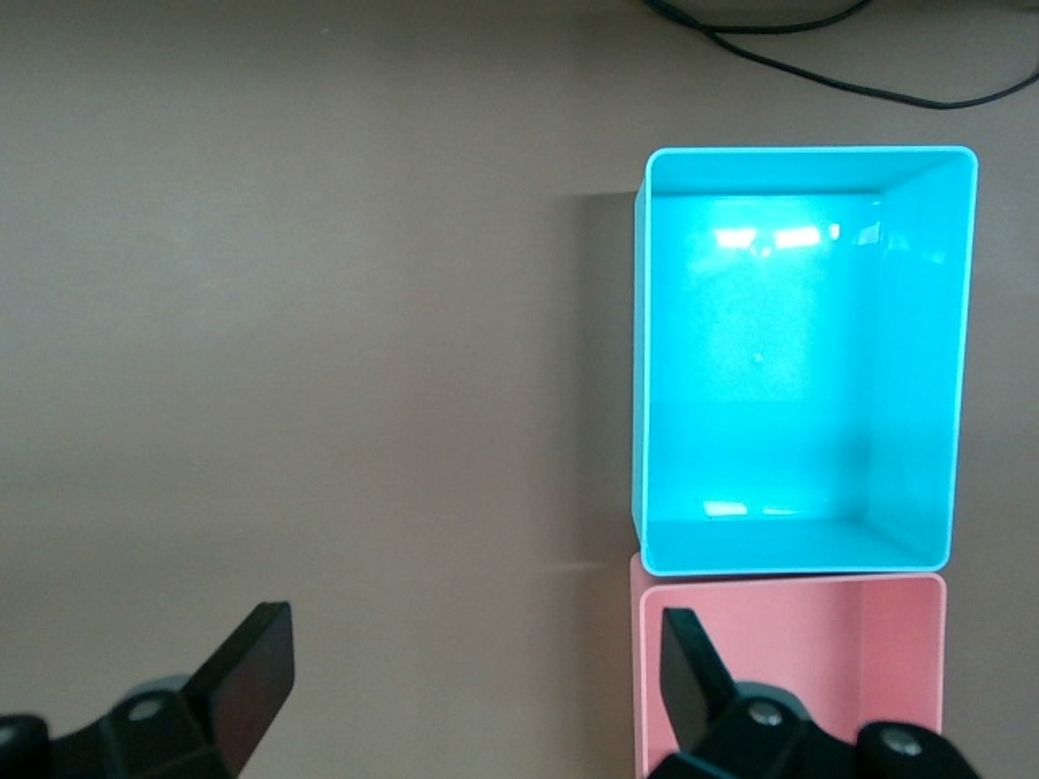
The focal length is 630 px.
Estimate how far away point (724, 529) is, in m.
0.563
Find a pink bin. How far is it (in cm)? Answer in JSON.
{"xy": [853, 645], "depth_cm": 59.3}
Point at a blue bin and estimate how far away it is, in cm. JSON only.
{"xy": [802, 275], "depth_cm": 55.9}
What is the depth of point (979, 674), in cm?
60.2
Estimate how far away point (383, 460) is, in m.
0.580
